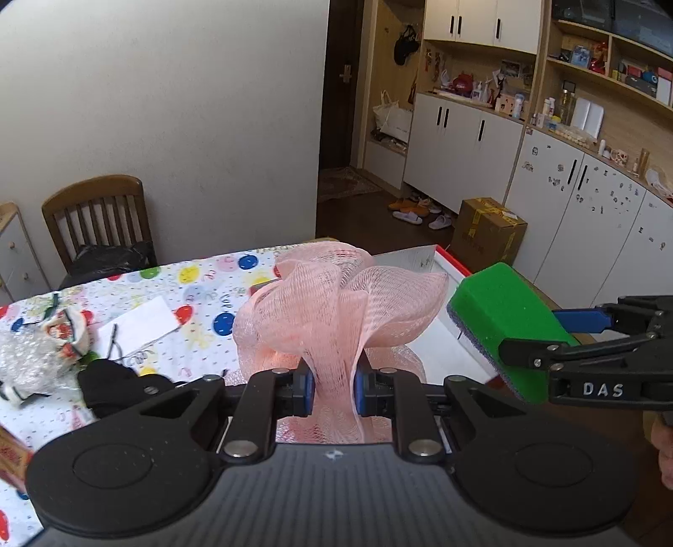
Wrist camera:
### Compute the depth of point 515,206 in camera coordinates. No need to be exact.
170 cm

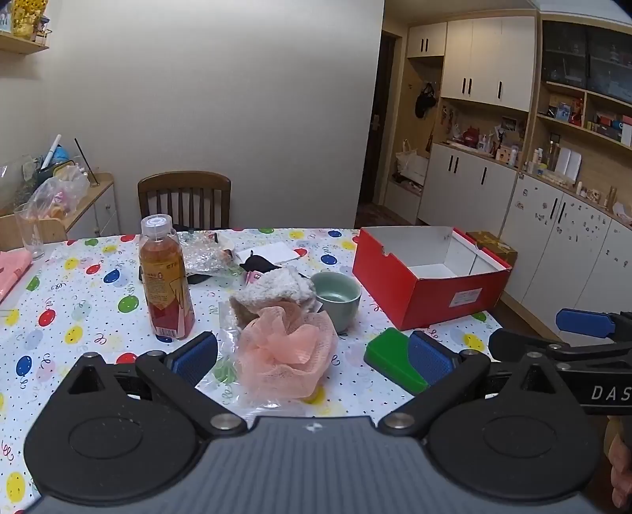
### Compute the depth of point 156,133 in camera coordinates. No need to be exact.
111 cm

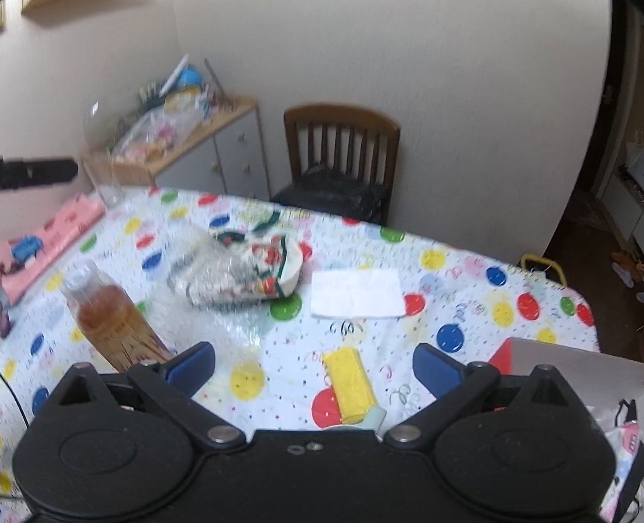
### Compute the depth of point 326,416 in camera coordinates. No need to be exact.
31 cm

